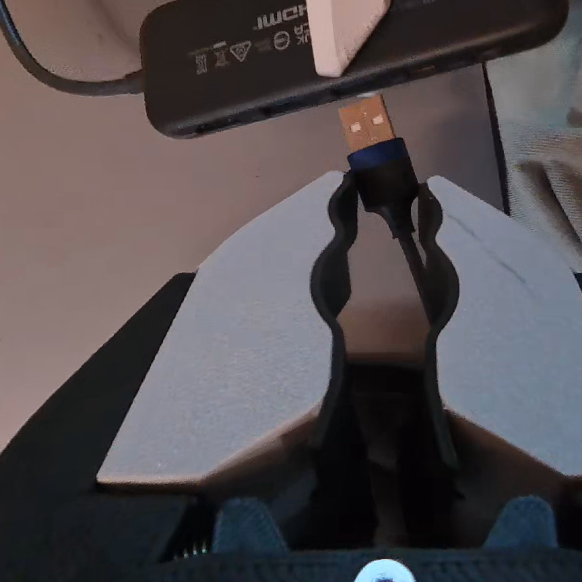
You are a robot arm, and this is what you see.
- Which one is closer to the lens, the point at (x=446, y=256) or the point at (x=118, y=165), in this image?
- The point at (x=446, y=256)
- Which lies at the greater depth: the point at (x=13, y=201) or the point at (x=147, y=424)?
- The point at (x=13, y=201)
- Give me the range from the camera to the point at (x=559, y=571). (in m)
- Approximately 0.051 m
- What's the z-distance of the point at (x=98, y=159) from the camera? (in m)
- Approximately 0.236 m
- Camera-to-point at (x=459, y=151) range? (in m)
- Approximately 0.222 m
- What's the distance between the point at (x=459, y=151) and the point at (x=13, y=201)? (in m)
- Approximately 0.183 m
